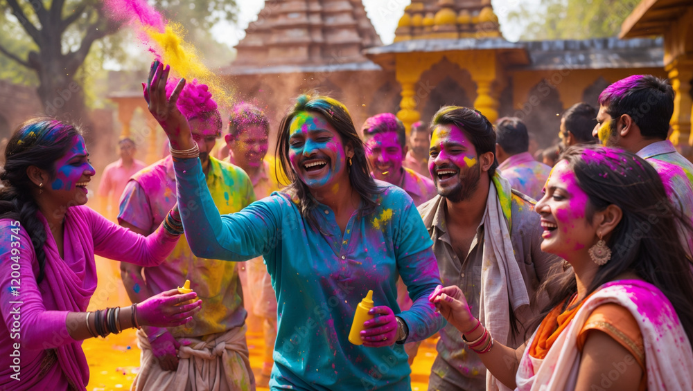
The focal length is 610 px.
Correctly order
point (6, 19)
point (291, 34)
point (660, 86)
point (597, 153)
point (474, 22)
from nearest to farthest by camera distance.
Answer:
point (597, 153) → point (660, 86) → point (474, 22) → point (291, 34) → point (6, 19)

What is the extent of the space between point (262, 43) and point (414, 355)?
1353 centimetres

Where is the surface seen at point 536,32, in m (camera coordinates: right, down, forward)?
(17.03, -14.64, 54.38)

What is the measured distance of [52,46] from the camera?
21.1 meters

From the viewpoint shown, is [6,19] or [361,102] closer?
[361,102]

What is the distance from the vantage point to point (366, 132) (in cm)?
564

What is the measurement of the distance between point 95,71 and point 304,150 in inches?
1477

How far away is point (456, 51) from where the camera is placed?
1258 cm

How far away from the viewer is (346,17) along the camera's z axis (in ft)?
54.7

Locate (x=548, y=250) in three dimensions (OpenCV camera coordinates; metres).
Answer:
(0.77, 0.21, 2.31)

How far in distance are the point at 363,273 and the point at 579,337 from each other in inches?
35.2

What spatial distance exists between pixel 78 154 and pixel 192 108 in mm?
809

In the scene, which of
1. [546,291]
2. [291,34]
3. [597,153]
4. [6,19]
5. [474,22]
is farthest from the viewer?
[6,19]

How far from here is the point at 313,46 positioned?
16453mm

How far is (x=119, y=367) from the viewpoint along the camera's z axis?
6496mm

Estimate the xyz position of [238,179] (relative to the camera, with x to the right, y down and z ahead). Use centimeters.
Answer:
(-74, -11, 416)

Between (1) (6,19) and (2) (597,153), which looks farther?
(1) (6,19)

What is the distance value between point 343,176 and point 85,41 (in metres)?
20.8

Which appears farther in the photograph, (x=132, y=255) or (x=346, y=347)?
(x=132, y=255)

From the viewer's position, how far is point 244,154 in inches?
224

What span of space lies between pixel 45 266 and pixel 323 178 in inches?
51.4

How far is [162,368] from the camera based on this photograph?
3760 millimetres

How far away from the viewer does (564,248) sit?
7.41 ft
